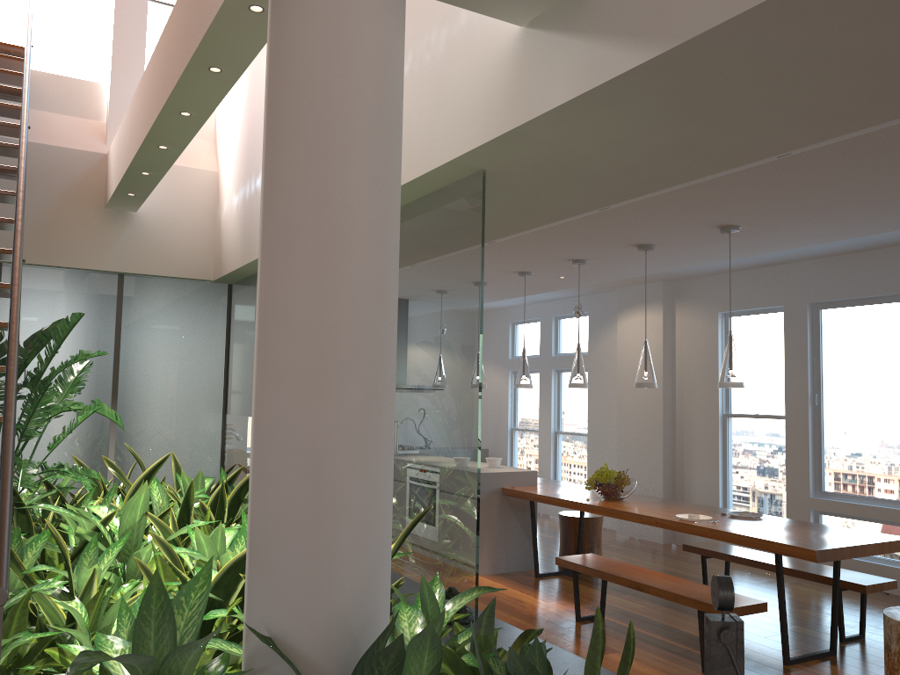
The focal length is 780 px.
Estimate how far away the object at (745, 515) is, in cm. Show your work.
Endpoints: (727, 514), (762, 516)
Physical size ≈ 23.1 cm
Size in the image = √((762 - 727)² + (516 - 514)²) = 35 px
Distance from the camera = focal length · physical size / size in the image = 780 · 23.1 / 35 = 514.8 cm
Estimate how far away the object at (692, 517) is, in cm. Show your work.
Endpoints: (675, 516), (712, 519)
Physical size ≈ 23.5 cm
Size in the image = √((712 - 675)² + (519 - 516)²) = 37 px
Distance from the camera = focal length · physical size / size in the image = 780 · 23.5 / 37 = 495.4 cm
